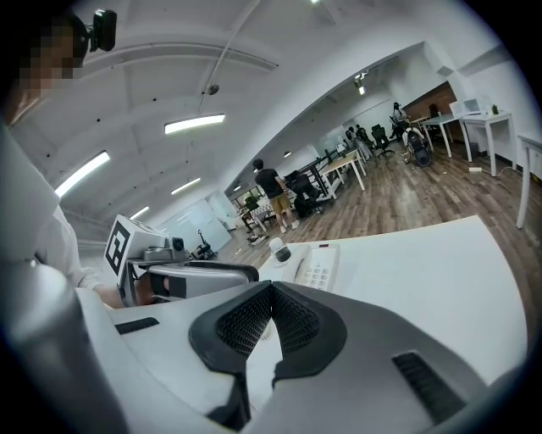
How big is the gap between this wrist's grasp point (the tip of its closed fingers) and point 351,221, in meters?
2.01

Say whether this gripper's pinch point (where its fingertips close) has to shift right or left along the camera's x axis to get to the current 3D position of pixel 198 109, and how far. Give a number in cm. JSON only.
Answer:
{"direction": "left", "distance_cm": 163.8}

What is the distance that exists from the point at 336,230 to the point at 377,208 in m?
0.72

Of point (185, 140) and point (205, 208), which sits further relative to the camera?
point (205, 208)

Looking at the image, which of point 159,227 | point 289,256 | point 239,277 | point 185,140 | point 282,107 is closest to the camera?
point 239,277

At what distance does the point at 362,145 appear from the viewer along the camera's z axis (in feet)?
13.68

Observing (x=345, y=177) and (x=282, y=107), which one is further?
(x=345, y=177)

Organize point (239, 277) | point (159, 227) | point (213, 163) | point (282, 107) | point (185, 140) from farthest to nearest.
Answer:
point (213, 163) → point (159, 227) → point (185, 140) → point (282, 107) → point (239, 277)

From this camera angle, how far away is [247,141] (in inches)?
133.82

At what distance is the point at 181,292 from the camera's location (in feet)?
0.32

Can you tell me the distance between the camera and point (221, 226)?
508.8cm

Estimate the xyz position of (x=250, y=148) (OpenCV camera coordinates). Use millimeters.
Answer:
(-630, -2007, 3491)

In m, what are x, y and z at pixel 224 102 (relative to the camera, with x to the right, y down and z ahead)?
(-1.121, -2.727, 2.361)

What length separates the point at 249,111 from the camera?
2.74 m

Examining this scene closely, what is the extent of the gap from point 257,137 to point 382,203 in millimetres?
3258

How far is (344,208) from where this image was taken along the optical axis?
2.16m

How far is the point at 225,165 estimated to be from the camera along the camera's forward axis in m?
4.57

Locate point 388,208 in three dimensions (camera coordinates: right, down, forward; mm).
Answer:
(1619, -117, 1405)

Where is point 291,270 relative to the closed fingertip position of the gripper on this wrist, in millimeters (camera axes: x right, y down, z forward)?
(71, 119, 277)

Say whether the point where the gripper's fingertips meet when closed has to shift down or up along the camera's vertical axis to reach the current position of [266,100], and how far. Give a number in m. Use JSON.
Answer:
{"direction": "up", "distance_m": 2.767}

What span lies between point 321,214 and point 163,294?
2688mm

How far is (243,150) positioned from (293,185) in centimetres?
235.1

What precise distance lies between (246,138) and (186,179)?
300.9 centimetres

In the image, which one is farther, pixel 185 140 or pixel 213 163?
pixel 213 163

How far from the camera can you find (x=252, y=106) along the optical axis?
260.9cm

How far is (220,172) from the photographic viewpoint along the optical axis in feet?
16.41

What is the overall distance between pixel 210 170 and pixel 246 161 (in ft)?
7.24
